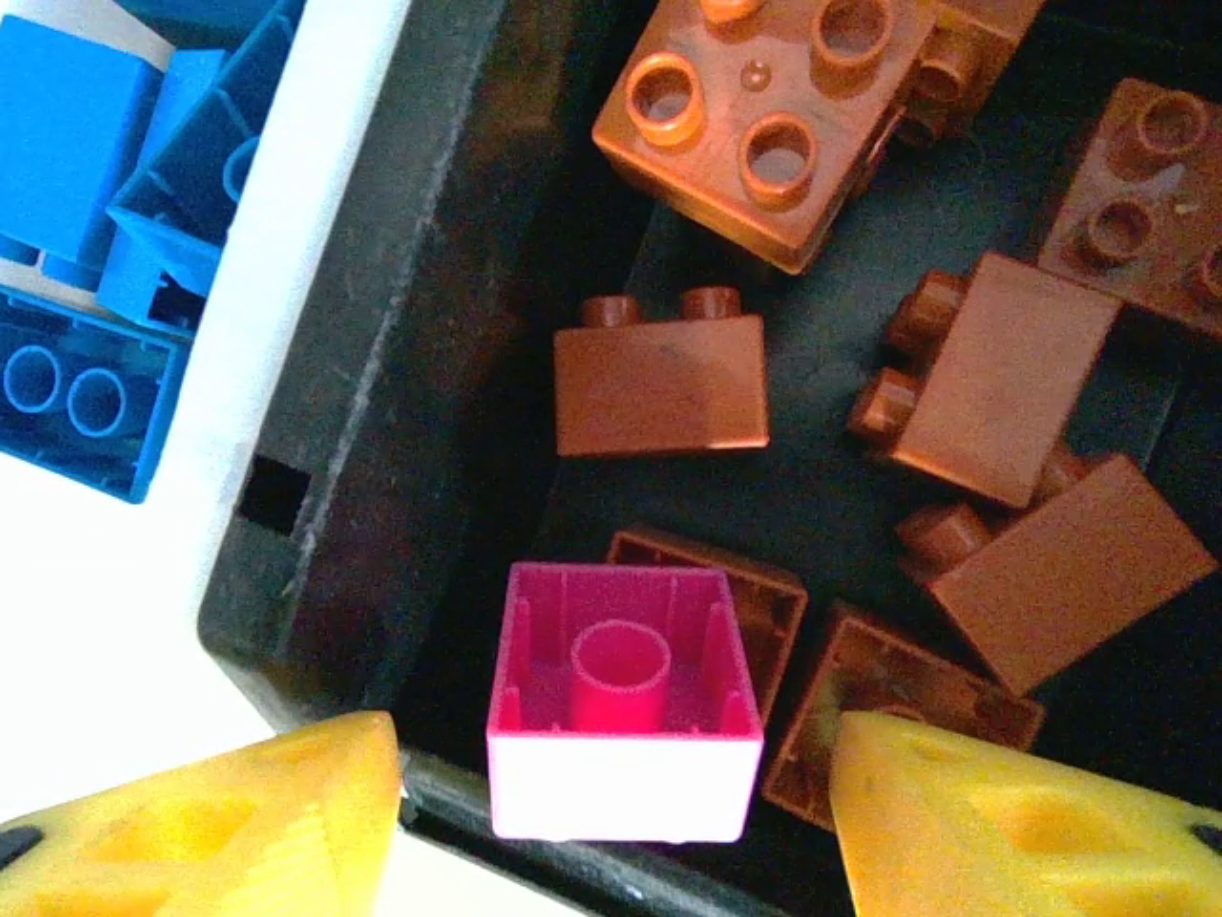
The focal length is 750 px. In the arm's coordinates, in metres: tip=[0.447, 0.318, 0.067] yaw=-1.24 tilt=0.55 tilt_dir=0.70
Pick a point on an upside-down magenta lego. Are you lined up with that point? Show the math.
Upside-down magenta lego: at (627, 698)
Going straight down, the gripper lands at: (616, 750)
Offset right in the picture ≈ 0.003 m
Offset up in the picture ≈ 0.009 m
Picture right, in the arm's axes = (cos(yaw), sin(yaw)) = (cos(-1.24), sin(-1.24)) = (0.325, -0.946)
Picture up, in the arm's axes = (-sin(yaw), cos(yaw)) = (0.946, 0.325)
Move = offset right * picture right + offset up * picture up = 0.003 * (0.325, -0.946) + 0.009 * (0.946, 0.325) = (0.009, 0.000) m
Target = tip + move = (0.447, 0.318) + (0.009, 0.000) = (0.456, 0.318) m
Distance to move = sqrt(0.009^2 + 0.000^2) = 0.009 m
Lined up (within 0.02 m)? 0.009 < 0.02, so yes
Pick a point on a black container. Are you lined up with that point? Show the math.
Black container: at (363, 440)
Going straight down, the gripper lands at: (616, 750)
Offset right in the picture ≈ -0.020 m
Offset up in the picture ≈ 0.037 m
Picture right, in the arm's axes = (cos(yaw), sin(yaw)) = (cos(-1.24), sin(-1.24)) = (0.325, -0.946)
Picture up, in the arm's axes = (-sin(yaw), cos(yaw)) = (0.946, 0.325)
Move = offset right * picture right + offset up * picture up = -0.020 * (0.325, -0.946) + 0.037 * (0.946, 0.325) = (0.029, 0.031) m
Target = tip + move = (0.447, 0.318) + (0.029, 0.031) = (0.476, 0.349) m
Distance to move = sqrt(0.029^2 + 0.031^2) = 0.042 m
Lined up (within 0.02 m)? 0.042 >= 0.02, so no
